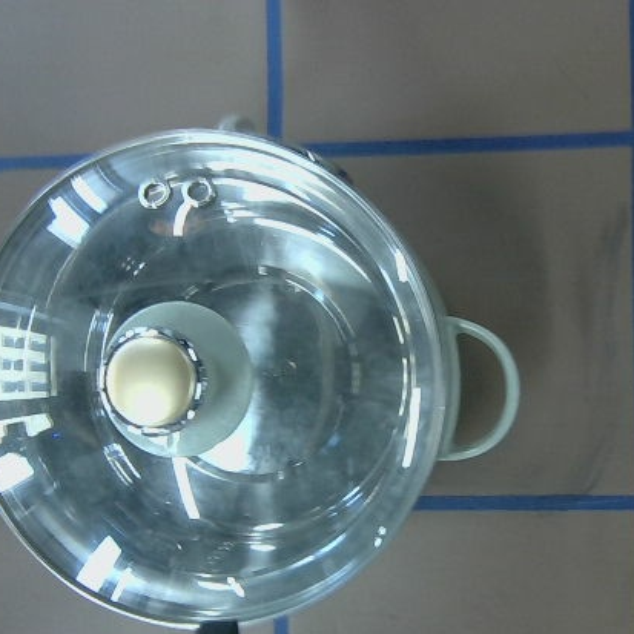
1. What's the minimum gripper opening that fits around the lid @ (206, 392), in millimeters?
I'd say 242 millimeters.
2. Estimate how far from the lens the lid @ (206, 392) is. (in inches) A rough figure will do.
Estimated at 12 inches.
